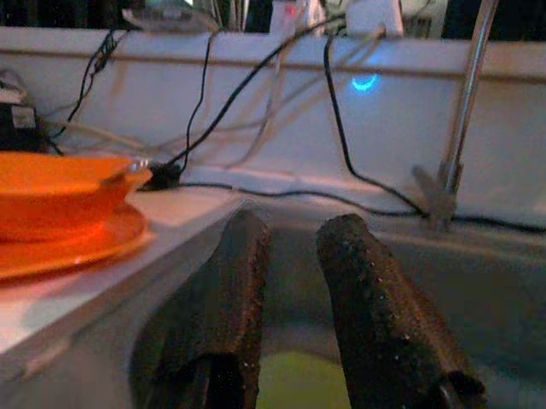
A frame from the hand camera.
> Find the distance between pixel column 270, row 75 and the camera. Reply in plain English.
In camera coordinates, pixel column 270, row 75 has a depth of 48.7 centimeters.
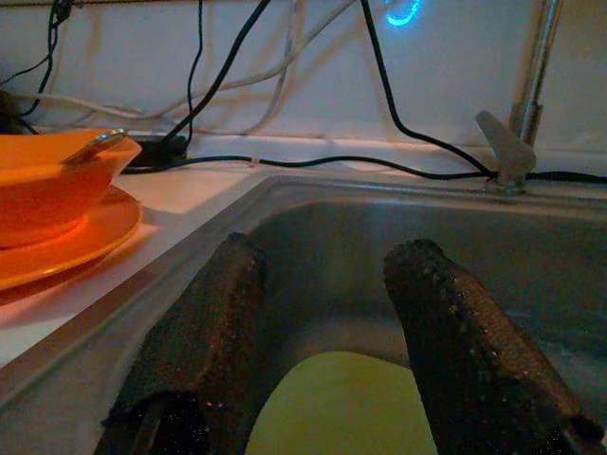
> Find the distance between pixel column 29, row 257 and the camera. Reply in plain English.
In camera coordinates, pixel column 29, row 257 has a depth of 23.2 centimeters.
